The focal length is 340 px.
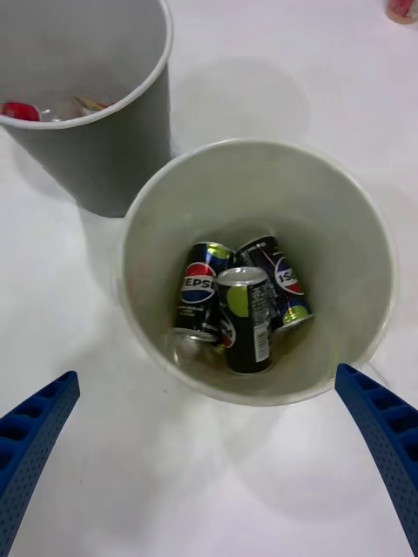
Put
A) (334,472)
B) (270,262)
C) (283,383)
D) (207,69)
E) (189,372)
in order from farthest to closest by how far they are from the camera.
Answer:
(207,69), (334,472), (270,262), (283,383), (189,372)

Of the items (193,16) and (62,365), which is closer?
(62,365)

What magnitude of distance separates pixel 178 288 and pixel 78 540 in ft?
1.038

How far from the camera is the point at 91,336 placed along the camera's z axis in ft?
1.520

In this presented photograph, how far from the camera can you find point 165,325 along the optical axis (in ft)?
1.137

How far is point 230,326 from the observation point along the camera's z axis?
332mm

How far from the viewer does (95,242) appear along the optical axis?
501mm

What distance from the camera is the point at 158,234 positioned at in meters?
0.315

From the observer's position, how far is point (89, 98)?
463 mm

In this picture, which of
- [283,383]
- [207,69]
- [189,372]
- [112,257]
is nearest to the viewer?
[189,372]

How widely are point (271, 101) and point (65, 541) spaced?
2.245ft

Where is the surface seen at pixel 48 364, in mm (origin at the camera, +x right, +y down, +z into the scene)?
(-208, 110, 451)

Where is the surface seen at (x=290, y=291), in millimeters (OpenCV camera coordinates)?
(89, 10, 359)

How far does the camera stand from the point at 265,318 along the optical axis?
1.081 feet

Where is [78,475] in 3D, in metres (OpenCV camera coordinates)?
(-0.155, 0.238, 0.413)

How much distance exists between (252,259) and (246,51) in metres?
0.442

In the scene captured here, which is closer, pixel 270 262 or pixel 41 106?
pixel 270 262

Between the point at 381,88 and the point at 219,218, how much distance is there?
43.1cm

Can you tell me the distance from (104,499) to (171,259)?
0.302 meters

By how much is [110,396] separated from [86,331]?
0.093 metres

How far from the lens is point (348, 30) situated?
0.607 meters

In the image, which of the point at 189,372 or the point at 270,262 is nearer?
the point at 189,372

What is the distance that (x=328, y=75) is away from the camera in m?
0.581
